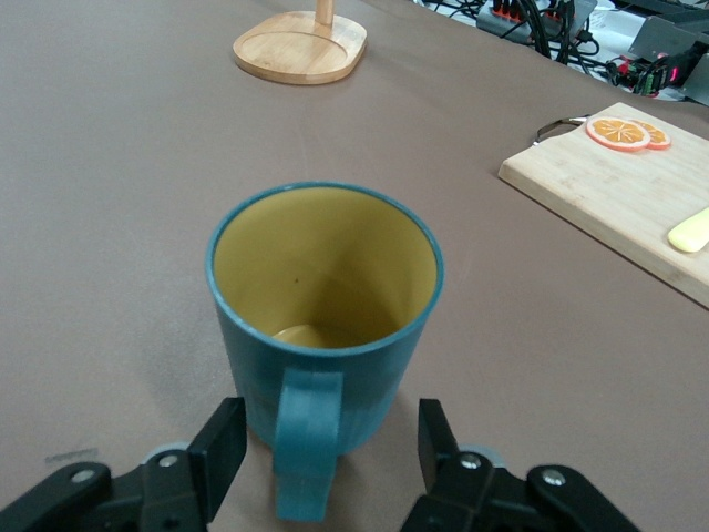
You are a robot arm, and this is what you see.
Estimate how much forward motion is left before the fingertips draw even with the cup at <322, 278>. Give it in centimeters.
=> 5.8 cm.
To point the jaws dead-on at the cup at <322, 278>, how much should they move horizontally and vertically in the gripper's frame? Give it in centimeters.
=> Left: 0.7 cm, up: 5.3 cm.
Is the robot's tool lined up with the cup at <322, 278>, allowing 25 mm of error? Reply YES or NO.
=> NO.
